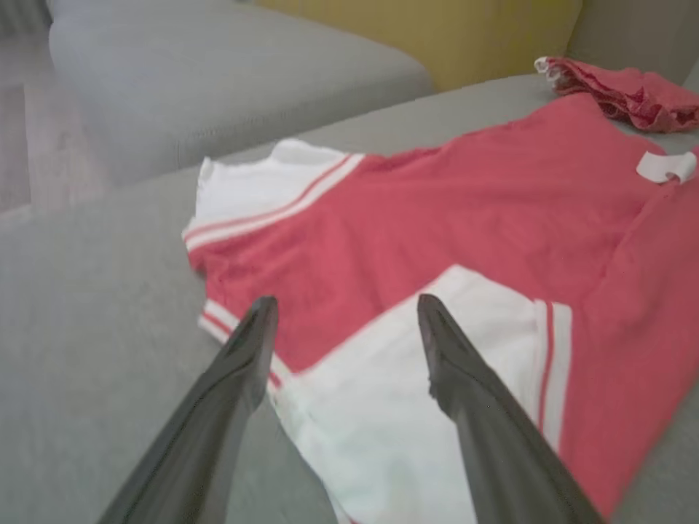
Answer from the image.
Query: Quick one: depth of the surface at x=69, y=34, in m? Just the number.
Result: 0.873
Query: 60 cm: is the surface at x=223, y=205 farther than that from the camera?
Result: no
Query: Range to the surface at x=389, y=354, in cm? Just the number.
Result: 17.1
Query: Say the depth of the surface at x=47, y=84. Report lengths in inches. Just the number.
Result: 63.3
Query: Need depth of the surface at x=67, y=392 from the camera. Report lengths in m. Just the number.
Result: 0.159
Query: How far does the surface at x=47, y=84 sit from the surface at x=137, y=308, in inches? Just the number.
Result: 82.6
